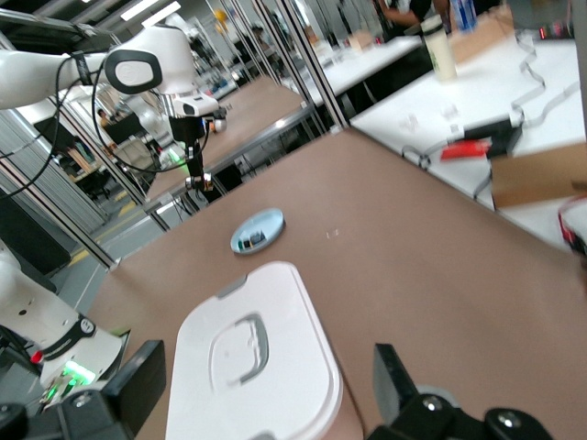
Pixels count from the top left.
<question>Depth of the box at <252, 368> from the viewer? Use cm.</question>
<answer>45.0 cm</answer>
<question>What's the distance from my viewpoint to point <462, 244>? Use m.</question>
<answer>0.654 m</answer>
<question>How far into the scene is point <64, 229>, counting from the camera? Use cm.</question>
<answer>148.8 cm</answer>
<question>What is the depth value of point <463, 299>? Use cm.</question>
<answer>56.4 cm</answer>
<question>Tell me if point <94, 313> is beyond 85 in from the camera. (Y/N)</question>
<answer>N</answer>
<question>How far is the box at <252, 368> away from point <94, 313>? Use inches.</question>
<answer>40.3 in</answer>
